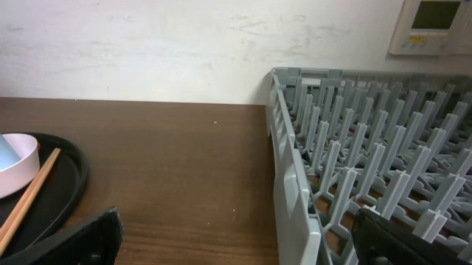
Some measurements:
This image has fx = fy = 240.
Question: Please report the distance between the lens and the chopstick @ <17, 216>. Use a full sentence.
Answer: Measured from the camera, the chopstick @ <17, 216> is 282 millimeters away.

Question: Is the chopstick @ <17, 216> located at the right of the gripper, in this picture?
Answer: Nope

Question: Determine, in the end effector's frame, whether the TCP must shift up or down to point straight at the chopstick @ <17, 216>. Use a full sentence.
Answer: In the gripper's own frame, the vertical direction toward the chopstick @ <17, 216> is down.

